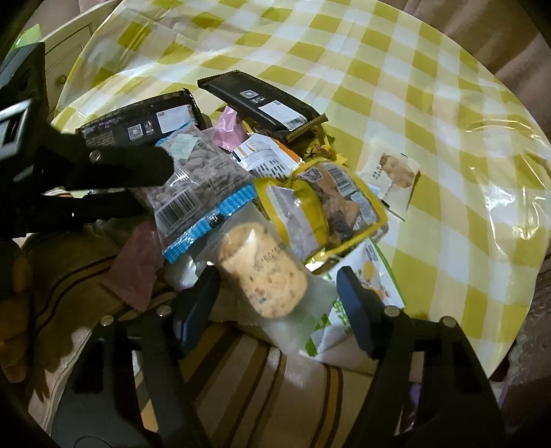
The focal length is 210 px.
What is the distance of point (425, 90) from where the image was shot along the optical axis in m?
0.276

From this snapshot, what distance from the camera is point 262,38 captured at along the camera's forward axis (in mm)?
314

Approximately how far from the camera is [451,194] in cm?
19.9

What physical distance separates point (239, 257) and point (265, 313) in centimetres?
3.4

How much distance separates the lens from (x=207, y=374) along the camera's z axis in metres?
0.084

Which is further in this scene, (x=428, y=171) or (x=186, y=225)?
(x=428, y=171)

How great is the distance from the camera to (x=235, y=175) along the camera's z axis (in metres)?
0.139

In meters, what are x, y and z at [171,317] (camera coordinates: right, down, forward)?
(-0.044, 0.042, 0.071)

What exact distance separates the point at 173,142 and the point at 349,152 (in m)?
0.166

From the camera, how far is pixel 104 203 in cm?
11.4

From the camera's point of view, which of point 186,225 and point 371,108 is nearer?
point 186,225

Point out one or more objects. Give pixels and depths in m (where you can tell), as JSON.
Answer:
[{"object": "small cookie packet", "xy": [393, 176], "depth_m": 0.181}, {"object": "green-and-white packet", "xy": [379, 272], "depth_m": 0.132}, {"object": "yellow-checked tablecloth", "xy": [448, 103]}, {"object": "yellow pouch", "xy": [327, 207], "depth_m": 0.142}, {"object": "striped cushion", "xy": [276, 396], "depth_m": 0.085}, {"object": "white cabinet", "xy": [69, 45]}]

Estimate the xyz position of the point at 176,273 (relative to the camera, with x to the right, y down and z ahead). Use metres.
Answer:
(-0.075, 0.043, 0.139)

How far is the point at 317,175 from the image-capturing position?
0.490 feet

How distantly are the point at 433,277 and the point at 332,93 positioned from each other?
258 millimetres

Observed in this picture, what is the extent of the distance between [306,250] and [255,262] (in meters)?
0.039

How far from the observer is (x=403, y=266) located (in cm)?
15.4

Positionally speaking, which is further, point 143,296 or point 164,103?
point 164,103
